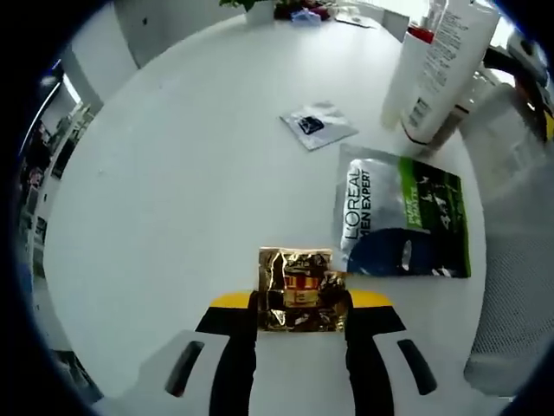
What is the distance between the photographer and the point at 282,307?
4.62 inches

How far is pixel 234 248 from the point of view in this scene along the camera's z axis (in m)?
0.137

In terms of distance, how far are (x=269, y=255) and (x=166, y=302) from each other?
10.8 cm

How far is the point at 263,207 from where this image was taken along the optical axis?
14.8 centimetres

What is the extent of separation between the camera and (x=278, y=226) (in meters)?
0.142

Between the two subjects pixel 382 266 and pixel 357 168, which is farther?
pixel 357 168

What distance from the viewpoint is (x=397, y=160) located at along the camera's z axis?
0.528ft

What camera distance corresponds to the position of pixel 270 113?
0.188 metres

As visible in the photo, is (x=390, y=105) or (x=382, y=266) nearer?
(x=382, y=266)

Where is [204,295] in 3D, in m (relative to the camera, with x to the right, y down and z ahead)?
(-0.072, 0.066, 0.123)

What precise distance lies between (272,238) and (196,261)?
68 millimetres

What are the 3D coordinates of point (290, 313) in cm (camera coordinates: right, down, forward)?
(-0.3, 7.0, 11.6)

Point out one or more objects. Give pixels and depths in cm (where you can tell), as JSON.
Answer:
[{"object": "small silver sachet", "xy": [318, 126], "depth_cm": 17.8}, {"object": "white chair", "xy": [519, 286]}, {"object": "crumpled gold foil sachet", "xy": [297, 290], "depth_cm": 12.0}, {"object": "red collar", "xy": [421, 35]}, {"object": "white round table", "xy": [173, 199], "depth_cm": 15.3}, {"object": "white tube", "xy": [450, 69]}]

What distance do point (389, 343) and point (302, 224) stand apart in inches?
4.14

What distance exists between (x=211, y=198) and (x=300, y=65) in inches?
10.51

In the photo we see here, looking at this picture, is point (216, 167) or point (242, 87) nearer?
point (216, 167)

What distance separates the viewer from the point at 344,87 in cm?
21.0

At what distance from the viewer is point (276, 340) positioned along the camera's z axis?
0.111m
